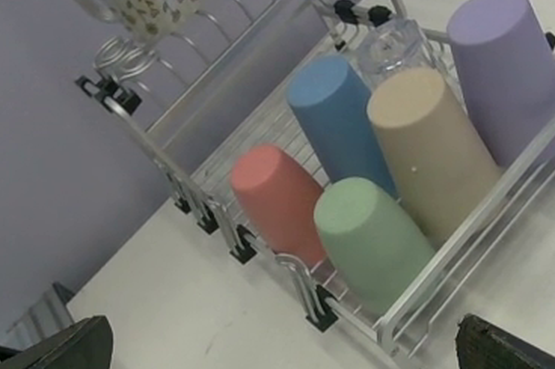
If the gripper pushed the lilac cup sideways away from itself, which way would the lilac cup slide, right or left, from the camera's view?
right

If someone looks at a mirrored copy of this photo, which side, right or left, should they search for the dish rack @ x=125, y=88?
right

Is the lilac cup in the direction the gripper goes when it moves left in the camera image?
no

